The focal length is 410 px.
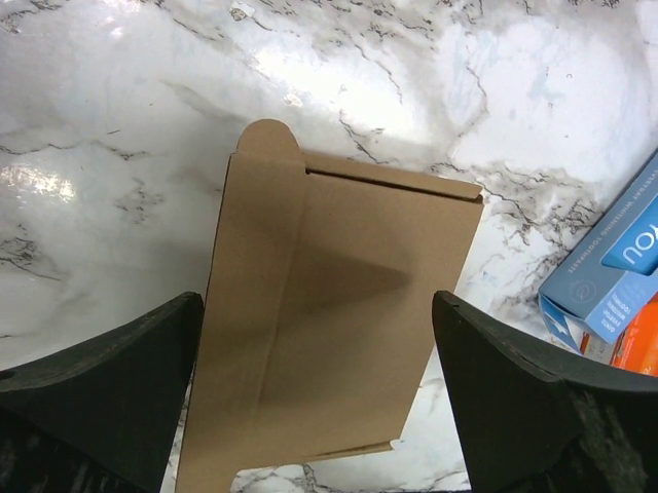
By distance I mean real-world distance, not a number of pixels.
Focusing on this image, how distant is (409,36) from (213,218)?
10.3 cm

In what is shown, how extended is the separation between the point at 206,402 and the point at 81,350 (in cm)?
5.5

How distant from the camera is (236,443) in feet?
0.496

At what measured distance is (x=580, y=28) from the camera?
18.0cm

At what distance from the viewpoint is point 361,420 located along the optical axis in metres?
0.178

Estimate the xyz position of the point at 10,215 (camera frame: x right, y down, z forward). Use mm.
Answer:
(-106, -11, 131)

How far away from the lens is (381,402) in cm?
17.9

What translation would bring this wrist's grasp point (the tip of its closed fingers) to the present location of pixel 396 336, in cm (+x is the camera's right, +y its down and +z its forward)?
(3.3, 1.6, 1.7)

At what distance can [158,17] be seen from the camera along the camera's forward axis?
12.6 cm

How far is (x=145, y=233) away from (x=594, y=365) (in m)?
0.142

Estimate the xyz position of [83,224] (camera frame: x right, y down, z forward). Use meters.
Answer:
(-0.087, -0.008, 0.140)

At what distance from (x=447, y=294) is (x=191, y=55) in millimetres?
117

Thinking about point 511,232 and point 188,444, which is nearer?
point 188,444

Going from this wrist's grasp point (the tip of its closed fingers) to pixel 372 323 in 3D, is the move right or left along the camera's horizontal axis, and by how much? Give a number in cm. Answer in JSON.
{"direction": "right", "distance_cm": 2.2}

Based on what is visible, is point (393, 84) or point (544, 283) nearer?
point (393, 84)

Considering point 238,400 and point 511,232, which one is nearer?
point 238,400

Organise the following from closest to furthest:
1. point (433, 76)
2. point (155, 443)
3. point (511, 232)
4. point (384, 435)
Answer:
point (155, 443)
point (433, 76)
point (384, 435)
point (511, 232)

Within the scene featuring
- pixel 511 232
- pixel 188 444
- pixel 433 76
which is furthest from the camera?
pixel 511 232

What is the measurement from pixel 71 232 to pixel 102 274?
1.9cm

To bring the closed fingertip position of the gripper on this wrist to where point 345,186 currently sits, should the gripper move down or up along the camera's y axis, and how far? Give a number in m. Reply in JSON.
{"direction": "up", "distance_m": 0.040}

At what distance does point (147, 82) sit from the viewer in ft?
0.430

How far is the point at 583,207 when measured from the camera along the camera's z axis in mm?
224

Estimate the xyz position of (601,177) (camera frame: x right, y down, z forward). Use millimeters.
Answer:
(149, -39, 220)

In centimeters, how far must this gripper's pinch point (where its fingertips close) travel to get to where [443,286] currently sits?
5.5

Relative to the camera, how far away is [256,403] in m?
0.147

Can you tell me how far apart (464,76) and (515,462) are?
5.78 inches

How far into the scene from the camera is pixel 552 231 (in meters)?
0.222
